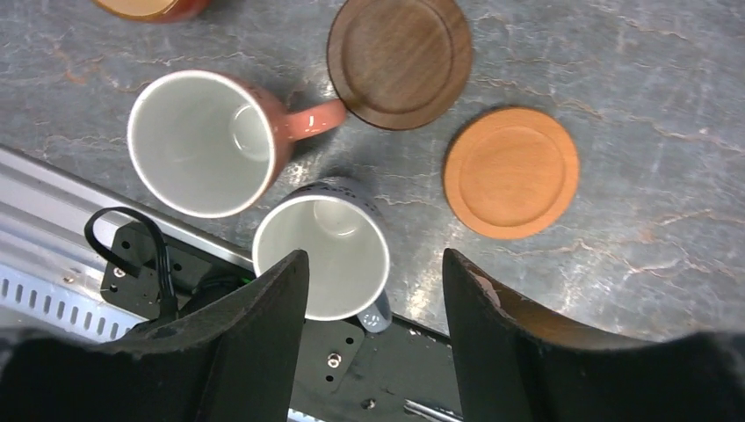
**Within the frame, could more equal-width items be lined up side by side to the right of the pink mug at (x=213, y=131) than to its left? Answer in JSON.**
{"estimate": "yes"}

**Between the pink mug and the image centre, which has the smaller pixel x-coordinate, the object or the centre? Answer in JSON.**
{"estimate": "the object"}

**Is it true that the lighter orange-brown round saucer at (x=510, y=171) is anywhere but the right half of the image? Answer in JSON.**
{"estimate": "no"}

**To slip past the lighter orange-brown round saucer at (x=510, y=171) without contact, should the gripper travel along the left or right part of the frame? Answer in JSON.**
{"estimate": "left"}

